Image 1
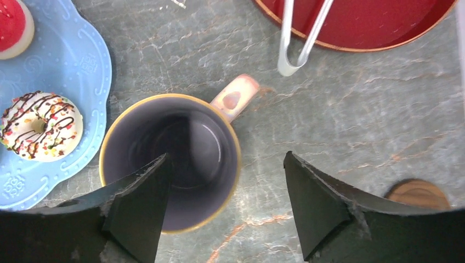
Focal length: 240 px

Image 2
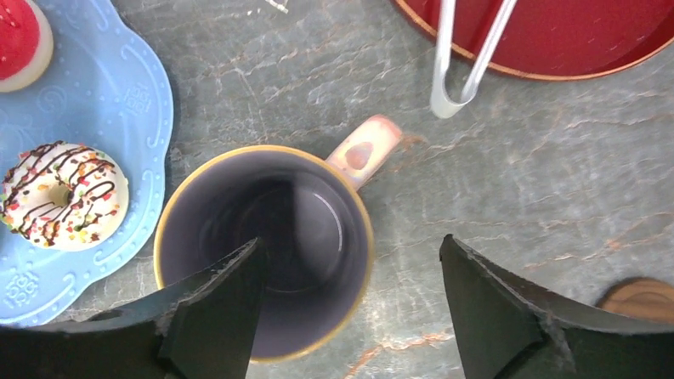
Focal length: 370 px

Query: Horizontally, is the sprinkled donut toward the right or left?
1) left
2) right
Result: 1) left
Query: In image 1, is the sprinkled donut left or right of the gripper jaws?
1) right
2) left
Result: 2) left
